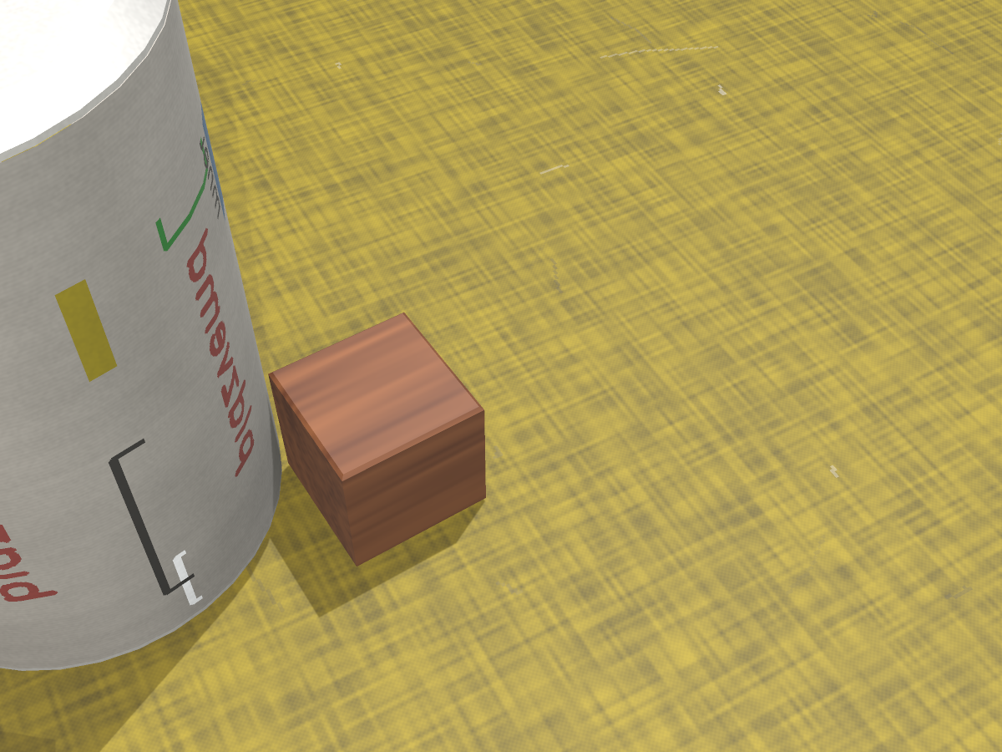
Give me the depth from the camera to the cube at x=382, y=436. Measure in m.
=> 0.204 metres.
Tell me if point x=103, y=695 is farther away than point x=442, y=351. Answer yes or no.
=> No.
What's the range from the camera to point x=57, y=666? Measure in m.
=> 0.201 metres.
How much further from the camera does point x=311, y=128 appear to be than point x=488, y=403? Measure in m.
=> 0.058 metres.
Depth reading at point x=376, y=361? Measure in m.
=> 0.215 metres.
